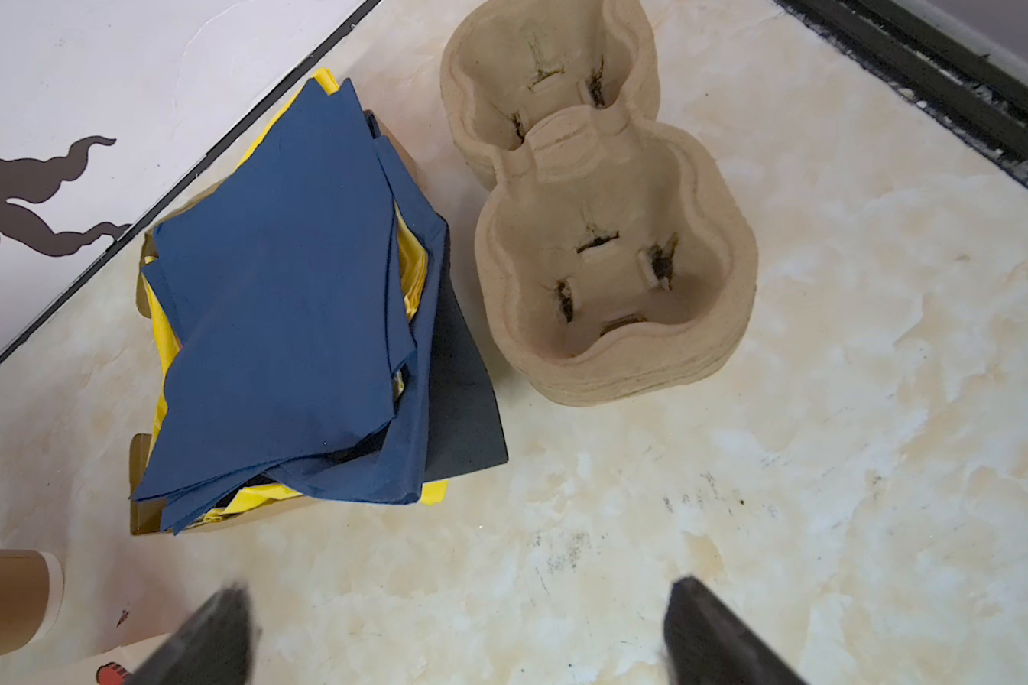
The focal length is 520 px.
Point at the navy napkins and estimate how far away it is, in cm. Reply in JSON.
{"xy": [283, 294], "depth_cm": 32.6}
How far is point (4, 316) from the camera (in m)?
0.541
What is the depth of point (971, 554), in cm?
20.6
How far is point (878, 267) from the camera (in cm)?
24.3
